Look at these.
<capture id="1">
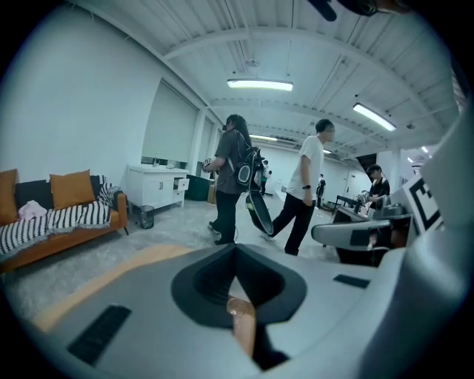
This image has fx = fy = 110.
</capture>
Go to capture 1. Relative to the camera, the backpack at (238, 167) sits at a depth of 1.02 m.
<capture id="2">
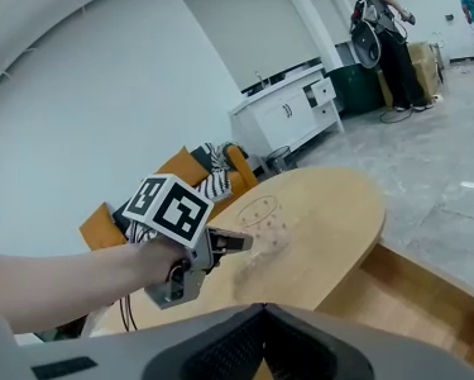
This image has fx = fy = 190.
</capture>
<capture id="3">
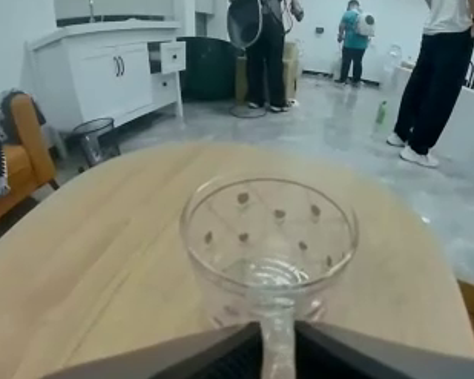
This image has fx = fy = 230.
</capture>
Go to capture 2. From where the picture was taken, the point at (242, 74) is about 2.16 m away.
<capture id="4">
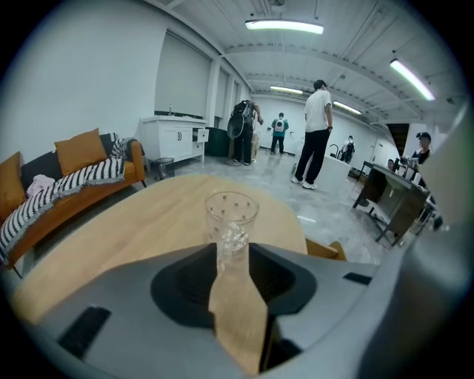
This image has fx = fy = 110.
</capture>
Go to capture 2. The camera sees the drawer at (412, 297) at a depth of 0.21 m.
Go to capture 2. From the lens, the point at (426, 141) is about 0.96 m away.
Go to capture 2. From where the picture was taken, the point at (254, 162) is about 2.27 m away.
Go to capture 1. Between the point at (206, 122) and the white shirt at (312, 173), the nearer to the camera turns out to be the white shirt at (312, 173).
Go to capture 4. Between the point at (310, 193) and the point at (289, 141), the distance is 4.27 m.
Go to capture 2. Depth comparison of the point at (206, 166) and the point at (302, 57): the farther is the point at (302, 57).
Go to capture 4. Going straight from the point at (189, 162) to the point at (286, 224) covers 2.13 m.
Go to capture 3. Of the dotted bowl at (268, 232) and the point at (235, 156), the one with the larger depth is the point at (235, 156).
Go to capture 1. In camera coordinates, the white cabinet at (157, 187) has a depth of 1.52 m.
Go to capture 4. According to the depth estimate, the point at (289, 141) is 4.77 m from the camera.
